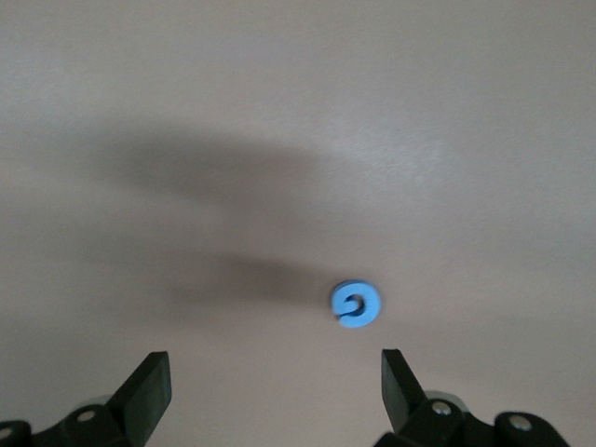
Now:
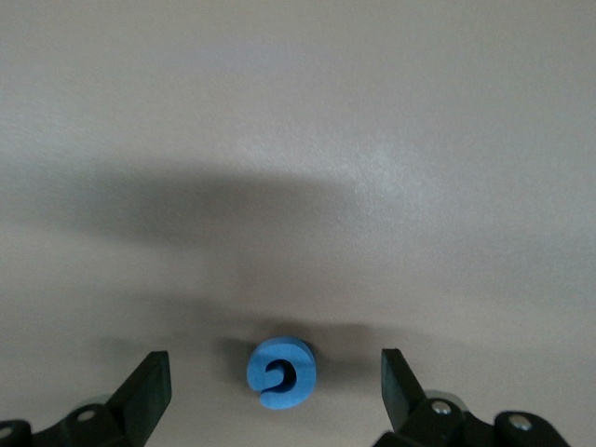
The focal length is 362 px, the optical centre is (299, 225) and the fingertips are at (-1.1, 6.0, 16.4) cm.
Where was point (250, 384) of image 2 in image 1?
[334, 309]
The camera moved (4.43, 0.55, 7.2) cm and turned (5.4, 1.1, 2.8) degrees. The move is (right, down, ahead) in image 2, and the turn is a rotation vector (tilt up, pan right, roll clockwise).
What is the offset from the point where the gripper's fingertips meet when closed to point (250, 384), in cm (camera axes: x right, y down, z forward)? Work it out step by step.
In image 1: (334, 309)
Lens distortion: small
Without the rotation = (334, 309) rotated by (-5.4, -1.1, -2.8) degrees = (333, 344)
Shift in x = 333 - 250 = 83 px
Pixels from centre = 333 - 299 = 34 px
Depth = (focal length * move right - pixels from centre * move ahead) / shift = (362 * 4.43 - 34 * 7.2) / 83 = (1603.66 - 244.8) / 83 = 1358.86 / 83 = 16.4 cm
Right of the camera = (x - centre x) * depth / focal length = (250 - 299) * 16.4 / 362 = -2.2 cm
Down from the camera = (y - centre y) * depth / focal length = (384 - 225) * 16.4 / 362 = 7.2 cm
Offset = (right, down, depth) - fingertips = (-2.2, 7.2, 16.4) - (-1.1, 6.0, 16.4) = (-1.1, 1.2, 0.0) cm
Is that point where the fingertips would close? maybe
